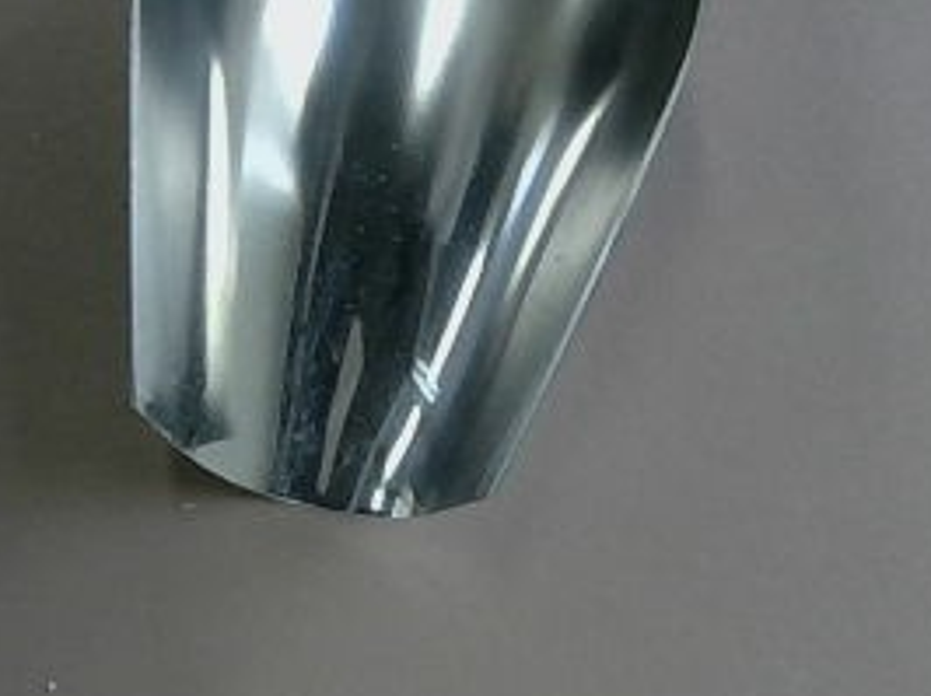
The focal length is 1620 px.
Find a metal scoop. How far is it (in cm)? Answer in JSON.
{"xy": [414, 1], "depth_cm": 28.8}
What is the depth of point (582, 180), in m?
0.29
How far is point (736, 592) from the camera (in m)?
0.31
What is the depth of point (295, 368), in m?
0.29
